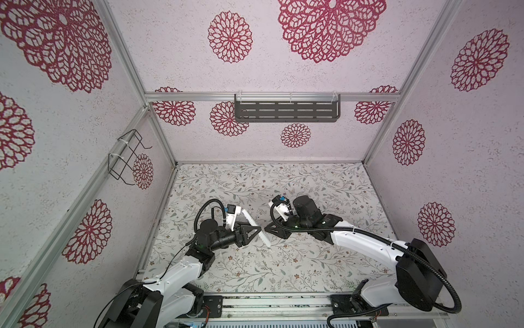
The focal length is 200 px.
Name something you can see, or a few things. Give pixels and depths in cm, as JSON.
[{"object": "aluminium base rail", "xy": [218, 308], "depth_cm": 74.4}]
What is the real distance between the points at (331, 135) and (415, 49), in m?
0.487
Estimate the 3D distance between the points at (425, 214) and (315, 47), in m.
0.819
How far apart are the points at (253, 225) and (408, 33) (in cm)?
93.5
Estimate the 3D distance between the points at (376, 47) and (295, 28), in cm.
33.7
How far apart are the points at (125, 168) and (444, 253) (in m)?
1.239
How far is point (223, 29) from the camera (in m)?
0.763
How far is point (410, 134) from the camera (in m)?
0.920
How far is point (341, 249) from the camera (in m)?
0.897
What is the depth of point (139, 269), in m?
0.869
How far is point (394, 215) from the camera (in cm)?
103.5
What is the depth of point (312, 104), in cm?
95.9
